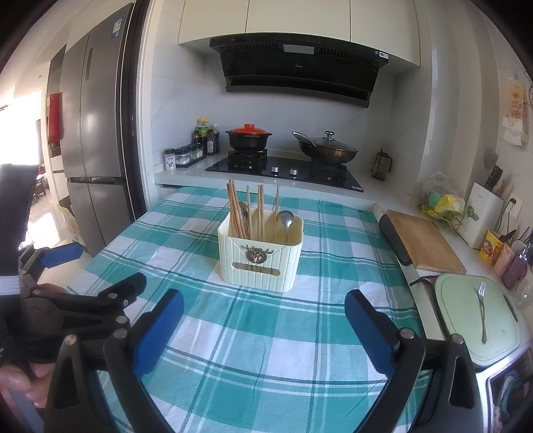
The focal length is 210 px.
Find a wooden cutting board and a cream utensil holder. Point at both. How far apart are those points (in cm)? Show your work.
Wooden cutting board: pixel (430, 251), depth ~ 43.6 cm
Cream utensil holder: pixel (267, 265), depth ~ 38.7 cm
Offset in the image plane ~ 46.6 cm
Depth offset = 43.6 - 38.7 = 4.9 cm
Total distance = sqrt(offset in the image plane**2 + depth offset**2) = sqrt(46.6**2 + 4.9**2) = 46.9 cm
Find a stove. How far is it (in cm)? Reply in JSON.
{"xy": [245, 163], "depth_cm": 102.4}
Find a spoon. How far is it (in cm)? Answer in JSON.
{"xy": [285, 217], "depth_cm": 45.2}
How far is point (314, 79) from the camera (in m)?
0.893
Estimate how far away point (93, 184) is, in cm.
93.8
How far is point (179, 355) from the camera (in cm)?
27.6
